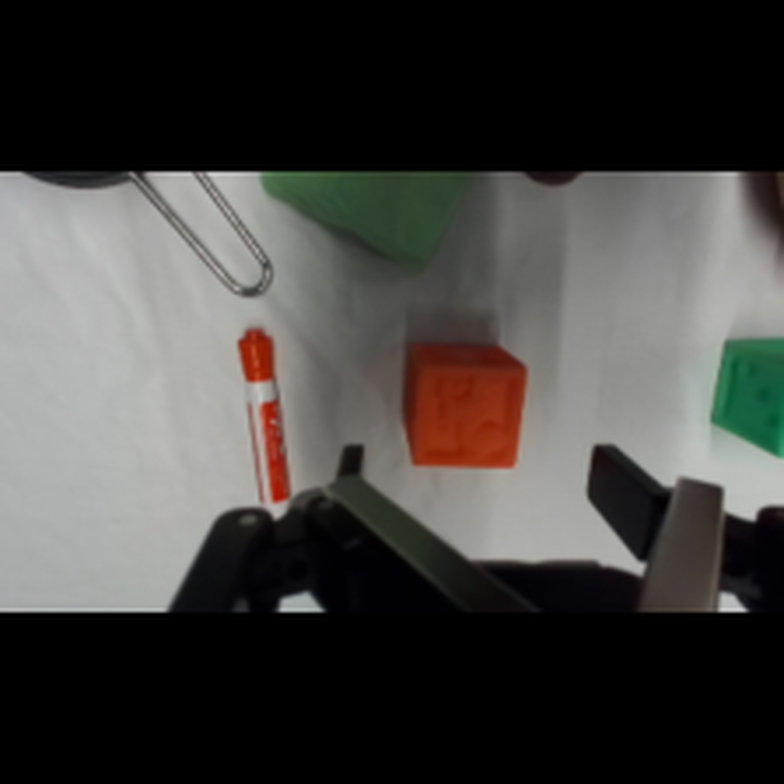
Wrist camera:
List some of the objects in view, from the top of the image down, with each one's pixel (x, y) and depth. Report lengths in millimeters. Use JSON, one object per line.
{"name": "green block", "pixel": [404, 215], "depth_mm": 210}
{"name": "red marker", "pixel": [257, 351], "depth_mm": 238}
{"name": "green block", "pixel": [750, 379], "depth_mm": 246}
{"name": "orange cube block", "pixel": [463, 404], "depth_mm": 216}

